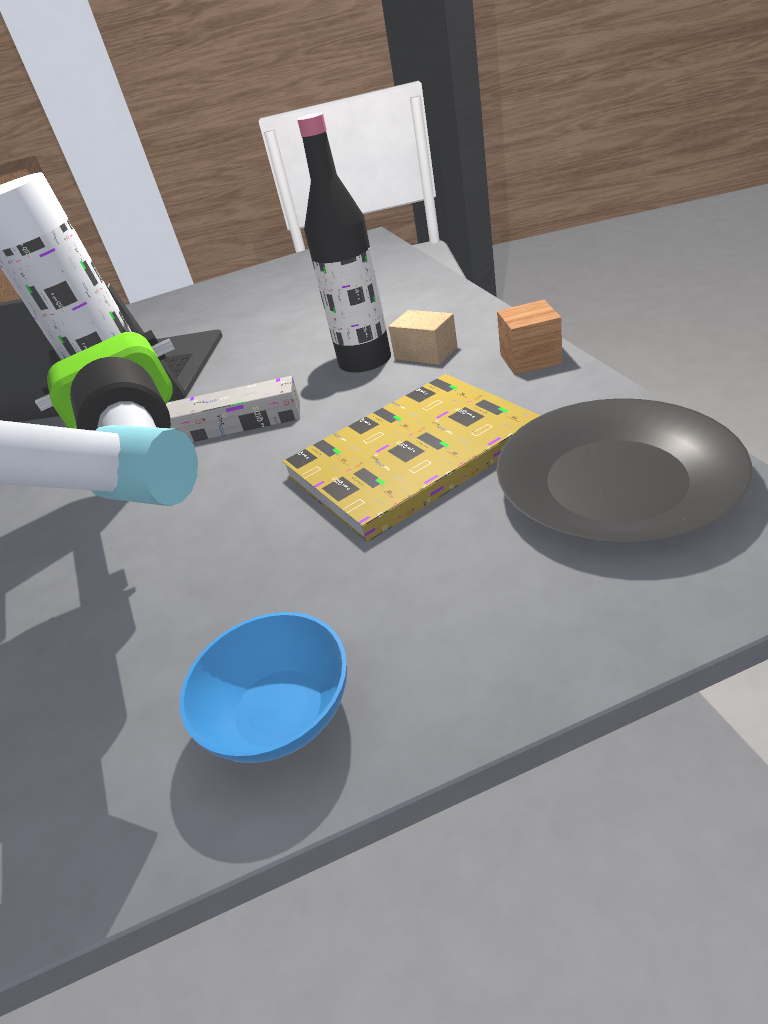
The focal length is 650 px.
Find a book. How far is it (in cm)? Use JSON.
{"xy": [406, 453], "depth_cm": 68.1}
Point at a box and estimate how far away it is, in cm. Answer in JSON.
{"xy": [423, 336], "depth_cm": 84.8}
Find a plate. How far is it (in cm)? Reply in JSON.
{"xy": [624, 469], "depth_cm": 62.0}
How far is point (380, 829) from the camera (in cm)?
42.0
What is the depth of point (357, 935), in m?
0.951
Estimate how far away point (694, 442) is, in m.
0.619
